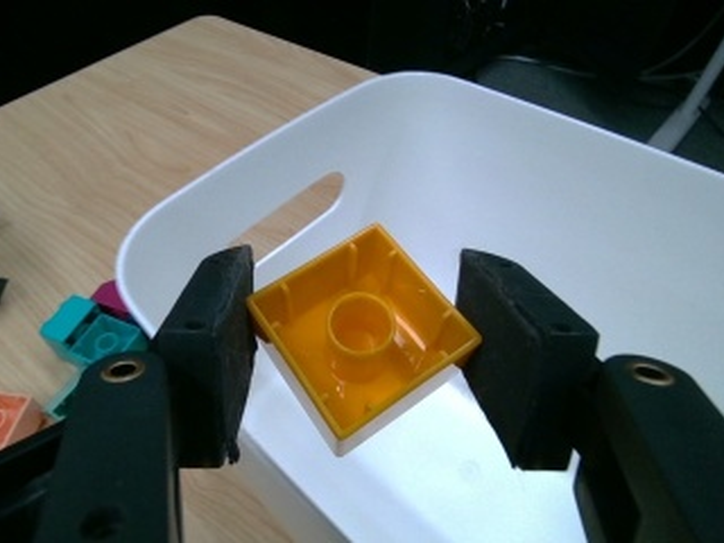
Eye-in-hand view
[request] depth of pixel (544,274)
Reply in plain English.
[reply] From the lens, pixel (544,274) is about 10.4 inches away.
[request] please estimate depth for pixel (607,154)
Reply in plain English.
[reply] The distance from the camera to pixel (607,154) comes out to 8.3 inches.
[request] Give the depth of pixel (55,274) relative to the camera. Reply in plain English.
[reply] The camera is separated from pixel (55,274) by 13.5 inches.
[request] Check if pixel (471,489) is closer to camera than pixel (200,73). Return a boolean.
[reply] True
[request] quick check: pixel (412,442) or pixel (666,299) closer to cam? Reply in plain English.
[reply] Of pixel (666,299) and pixel (412,442), the one nearer the lens is pixel (666,299).
